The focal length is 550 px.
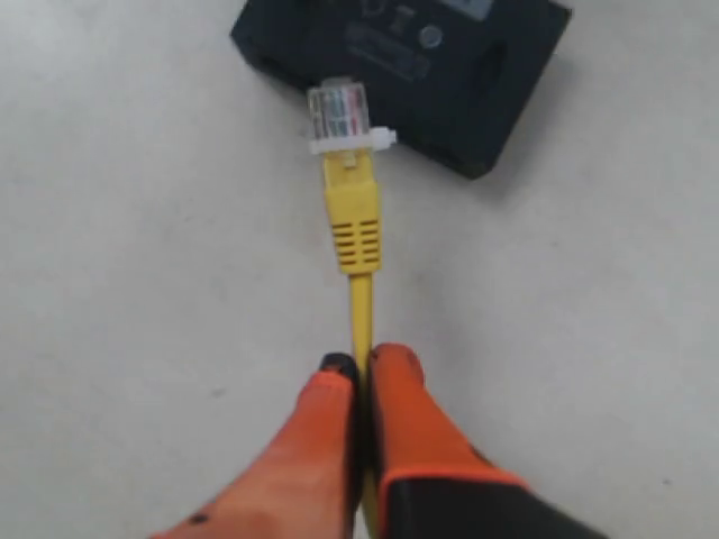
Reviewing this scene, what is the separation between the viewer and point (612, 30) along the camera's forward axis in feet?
0.616

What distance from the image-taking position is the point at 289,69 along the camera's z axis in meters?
0.157

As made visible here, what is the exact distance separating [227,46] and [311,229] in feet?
0.212

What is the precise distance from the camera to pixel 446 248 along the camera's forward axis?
18.1 centimetres

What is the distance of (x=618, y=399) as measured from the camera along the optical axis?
0.184 m

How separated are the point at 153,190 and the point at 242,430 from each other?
81 mm

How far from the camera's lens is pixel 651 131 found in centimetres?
18.7

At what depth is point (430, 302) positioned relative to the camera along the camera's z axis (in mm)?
181

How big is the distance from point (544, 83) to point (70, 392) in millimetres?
183

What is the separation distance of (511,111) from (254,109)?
0.261ft

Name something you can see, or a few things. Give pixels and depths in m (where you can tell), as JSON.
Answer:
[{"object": "clear plug", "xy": [339, 112]}, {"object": "box", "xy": [421, 51], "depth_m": 0.155}, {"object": "yellow ethernet cable", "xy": [351, 215]}]

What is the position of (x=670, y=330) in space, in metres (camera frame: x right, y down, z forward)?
(0.103, 0.028, 0.185)

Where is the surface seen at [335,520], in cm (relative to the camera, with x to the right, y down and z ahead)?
(-0.3, 3.0, 6.2)

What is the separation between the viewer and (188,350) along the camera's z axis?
0.577ft

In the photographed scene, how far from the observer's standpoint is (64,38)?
0.178m
